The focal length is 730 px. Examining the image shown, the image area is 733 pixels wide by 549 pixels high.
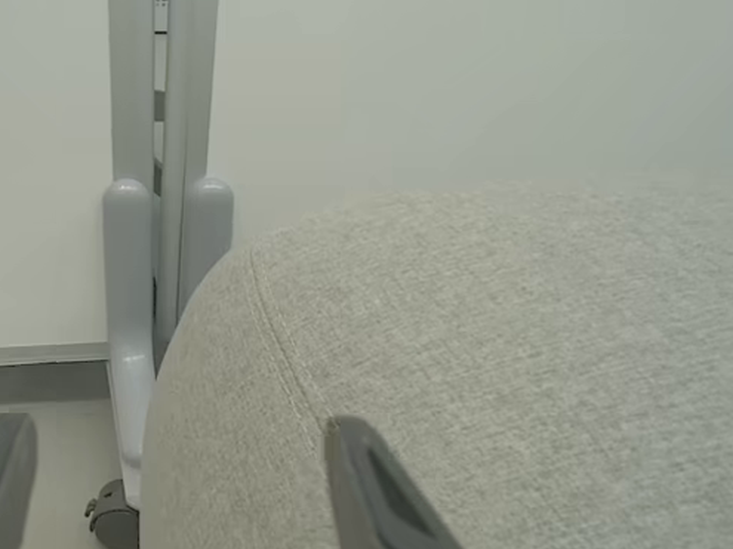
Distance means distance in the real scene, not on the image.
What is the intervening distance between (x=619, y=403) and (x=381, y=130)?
46.0 cm

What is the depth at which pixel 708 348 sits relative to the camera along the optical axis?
22.2 centimetres

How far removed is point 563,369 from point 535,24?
0.482 meters

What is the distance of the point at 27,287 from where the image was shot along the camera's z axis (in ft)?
1.910

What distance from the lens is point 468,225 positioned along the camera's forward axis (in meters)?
0.290

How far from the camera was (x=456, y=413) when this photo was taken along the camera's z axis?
0.202 meters

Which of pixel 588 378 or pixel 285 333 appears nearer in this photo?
pixel 588 378

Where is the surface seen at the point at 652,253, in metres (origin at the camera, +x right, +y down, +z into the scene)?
(0.088, -0.005, 0.270)

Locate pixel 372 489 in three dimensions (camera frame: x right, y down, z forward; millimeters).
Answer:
(1, 28, 96)

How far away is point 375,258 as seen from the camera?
275 mm

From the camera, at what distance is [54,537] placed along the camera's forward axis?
1.683 ft

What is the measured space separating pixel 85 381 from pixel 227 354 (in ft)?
1.590

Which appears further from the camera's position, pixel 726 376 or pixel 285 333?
pixel 285 333

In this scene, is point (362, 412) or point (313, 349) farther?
point (313, 349)

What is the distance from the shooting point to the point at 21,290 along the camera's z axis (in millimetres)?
581

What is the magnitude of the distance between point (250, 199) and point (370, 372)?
16.51 inches

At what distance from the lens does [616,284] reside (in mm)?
250

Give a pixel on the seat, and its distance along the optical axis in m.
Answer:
(610, 437), 0.191 m
